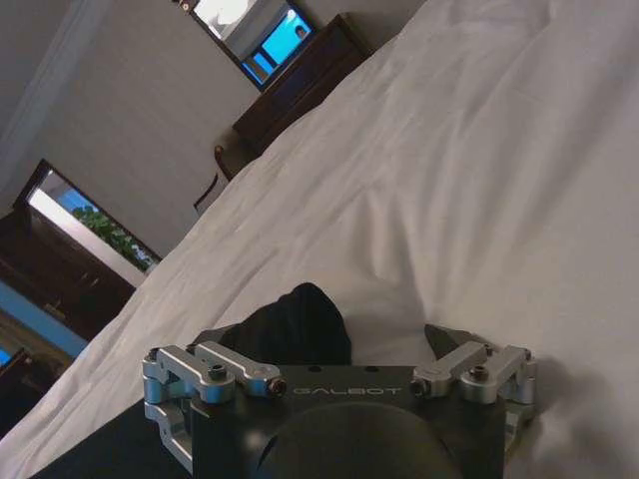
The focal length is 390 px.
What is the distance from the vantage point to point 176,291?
1.998ft

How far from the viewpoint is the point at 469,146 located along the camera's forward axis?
22.7 centimetres

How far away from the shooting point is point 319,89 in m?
2.852

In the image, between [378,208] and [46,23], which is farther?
[46,23]

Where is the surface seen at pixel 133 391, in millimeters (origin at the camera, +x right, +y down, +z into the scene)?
(-191, 157, 408)

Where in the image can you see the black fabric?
(299, 319)

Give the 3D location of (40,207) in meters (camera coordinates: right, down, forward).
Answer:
(-3.301, -0.425, 4.663)

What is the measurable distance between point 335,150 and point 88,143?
426.9 centimetres

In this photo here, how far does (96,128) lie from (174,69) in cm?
110.4

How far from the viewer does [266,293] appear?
13.40 inches

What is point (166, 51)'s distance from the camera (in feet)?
11.077

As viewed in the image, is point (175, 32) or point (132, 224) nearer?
point (175, 32)

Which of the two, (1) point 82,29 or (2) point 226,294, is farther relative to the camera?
(1) point 82,29

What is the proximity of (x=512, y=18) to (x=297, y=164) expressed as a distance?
1.215 ft

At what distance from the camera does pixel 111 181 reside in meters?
4.180

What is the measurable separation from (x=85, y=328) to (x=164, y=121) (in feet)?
8.414

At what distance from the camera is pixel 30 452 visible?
0.565m

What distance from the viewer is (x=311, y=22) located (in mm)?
3080
